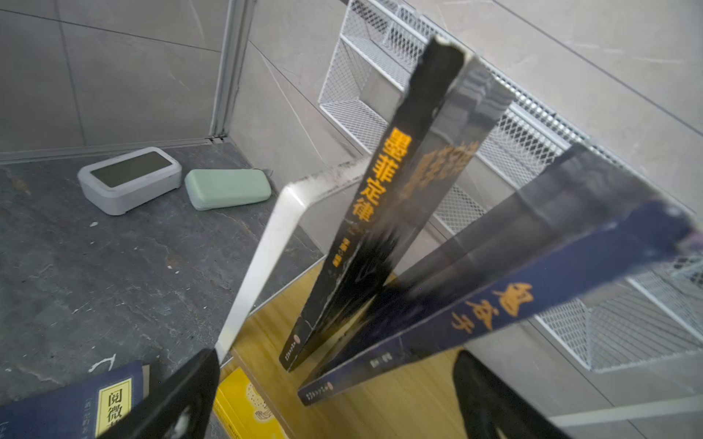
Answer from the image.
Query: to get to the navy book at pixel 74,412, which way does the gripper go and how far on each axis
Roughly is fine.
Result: left: 27 cm; down: 19 cm; forward: 8 cm
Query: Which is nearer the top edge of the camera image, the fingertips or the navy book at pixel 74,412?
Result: the fingertips
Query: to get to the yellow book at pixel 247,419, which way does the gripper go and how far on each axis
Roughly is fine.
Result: left: 10 cm; down: 24 cm; forward: 10 cm
